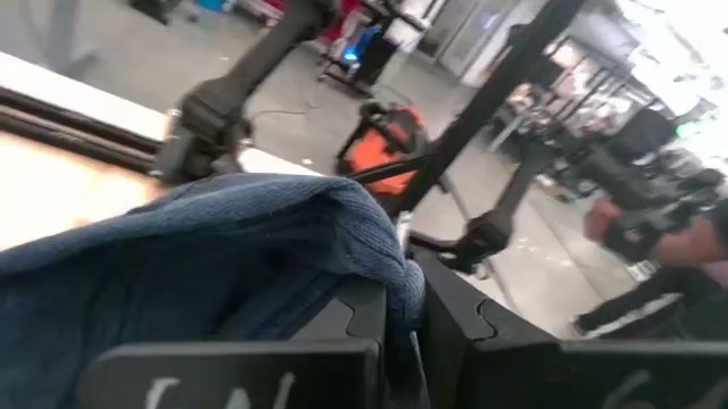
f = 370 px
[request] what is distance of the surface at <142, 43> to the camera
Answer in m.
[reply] 2.66
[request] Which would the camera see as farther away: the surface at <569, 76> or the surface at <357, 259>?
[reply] surface at <569, 76>
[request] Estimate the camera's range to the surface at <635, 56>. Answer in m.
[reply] 4.26
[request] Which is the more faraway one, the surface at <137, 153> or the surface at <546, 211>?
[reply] surface at <546, 211>
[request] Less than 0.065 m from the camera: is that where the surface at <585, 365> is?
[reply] Yes
